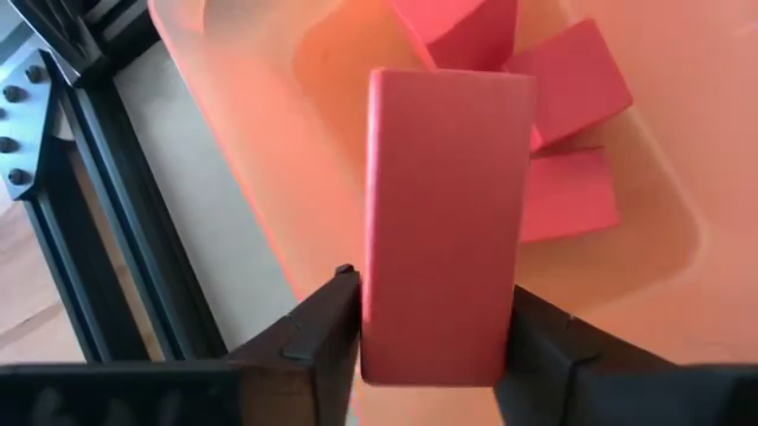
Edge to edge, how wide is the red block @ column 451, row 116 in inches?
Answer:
1.2 inches
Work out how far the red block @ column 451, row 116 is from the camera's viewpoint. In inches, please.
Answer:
2.8 inches
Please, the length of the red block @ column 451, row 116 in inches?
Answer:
2.5 inches
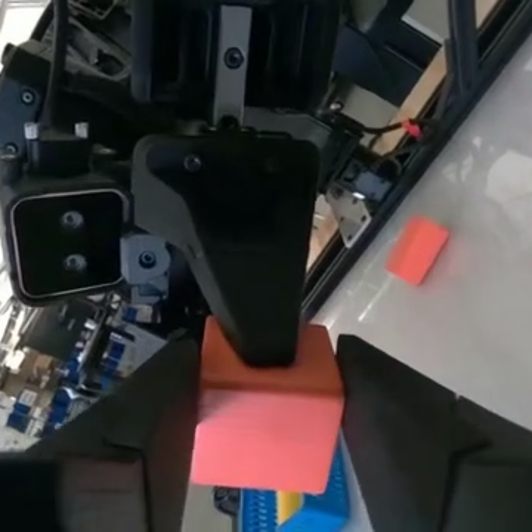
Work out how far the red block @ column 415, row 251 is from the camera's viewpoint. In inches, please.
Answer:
18.0 inches
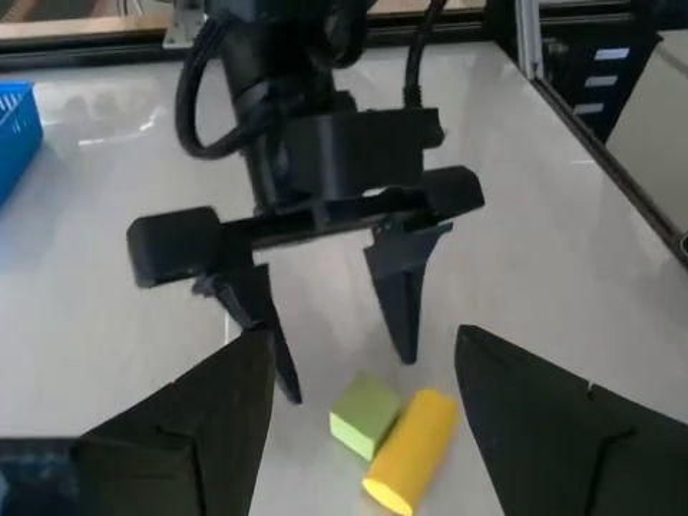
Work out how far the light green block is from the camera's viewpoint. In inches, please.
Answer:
9.9 inches
